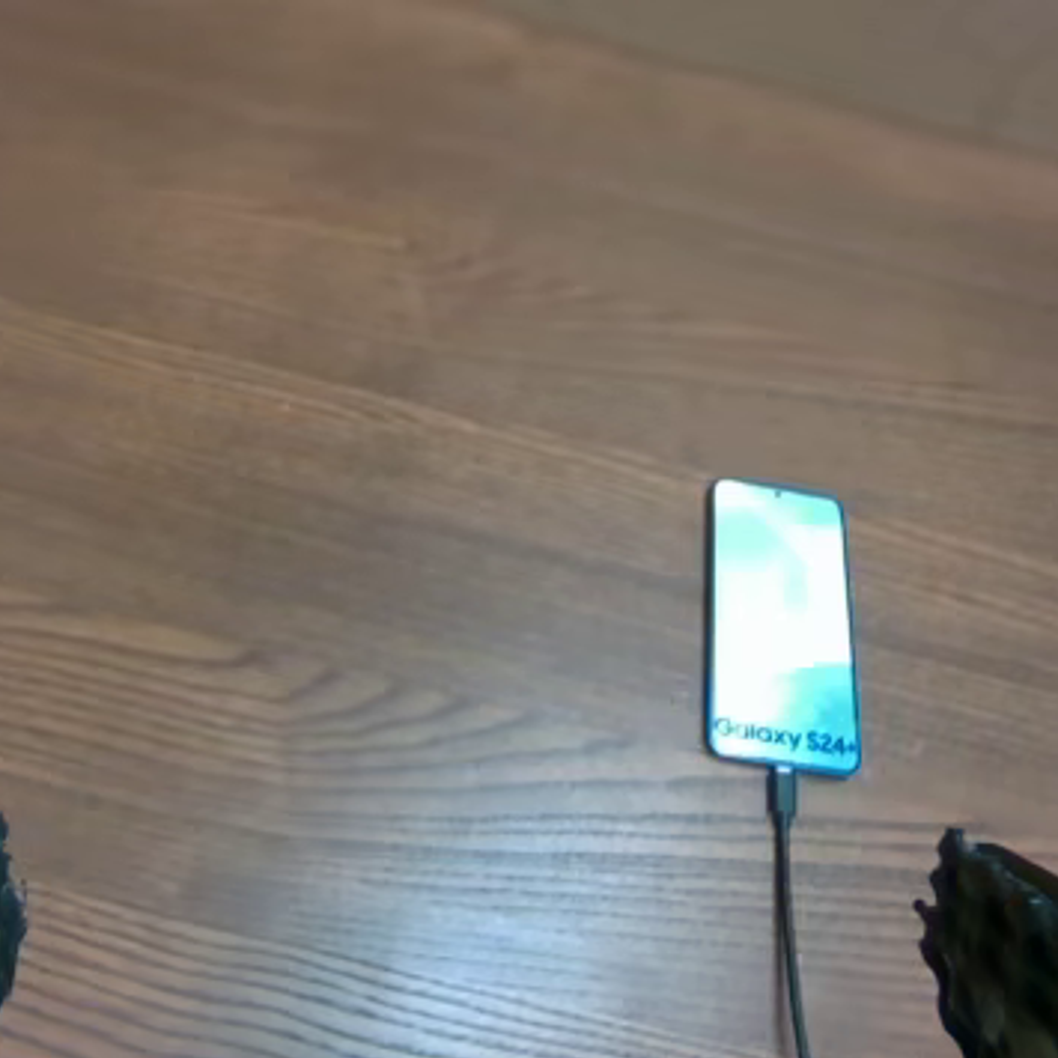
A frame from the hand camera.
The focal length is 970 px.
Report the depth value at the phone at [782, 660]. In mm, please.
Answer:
482
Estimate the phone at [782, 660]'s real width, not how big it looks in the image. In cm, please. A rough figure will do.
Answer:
8
